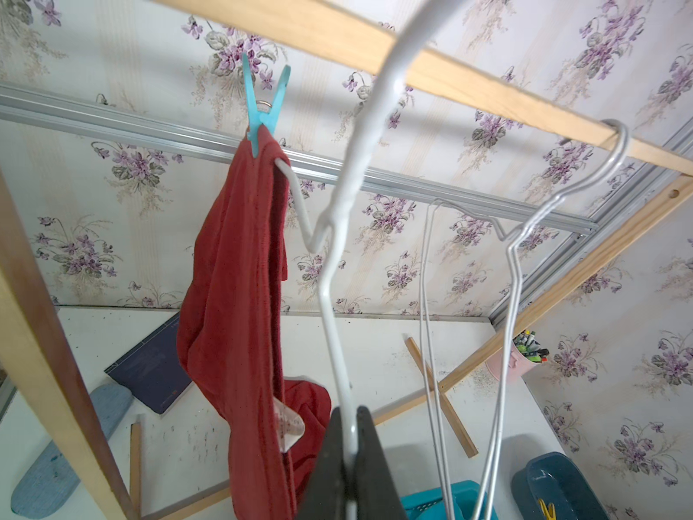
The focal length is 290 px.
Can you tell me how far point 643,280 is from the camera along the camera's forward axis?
665 mm

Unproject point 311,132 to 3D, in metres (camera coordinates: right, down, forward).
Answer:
(-0.057, -0.194, 0.475)

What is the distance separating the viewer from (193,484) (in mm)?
460

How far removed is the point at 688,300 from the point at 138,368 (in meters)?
1.09

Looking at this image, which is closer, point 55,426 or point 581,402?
point 55,426

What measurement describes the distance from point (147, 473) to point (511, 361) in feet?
2.60

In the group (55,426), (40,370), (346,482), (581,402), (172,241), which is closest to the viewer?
(346,482)

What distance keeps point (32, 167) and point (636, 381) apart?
1.21 metres

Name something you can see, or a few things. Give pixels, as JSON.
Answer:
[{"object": "white wire hanger", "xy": [334, 345]}]

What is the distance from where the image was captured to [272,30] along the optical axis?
3.31 inches

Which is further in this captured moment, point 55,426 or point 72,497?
point 72,497

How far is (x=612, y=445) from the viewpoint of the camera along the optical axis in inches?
27.45

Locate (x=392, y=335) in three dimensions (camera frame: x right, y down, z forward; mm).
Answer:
(124, 189, 788)

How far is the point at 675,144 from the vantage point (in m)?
0.61

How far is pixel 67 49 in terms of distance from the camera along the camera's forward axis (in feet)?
1.13

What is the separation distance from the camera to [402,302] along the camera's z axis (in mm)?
849

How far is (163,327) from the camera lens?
592 millimetres

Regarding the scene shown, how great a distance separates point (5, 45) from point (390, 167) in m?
0.52
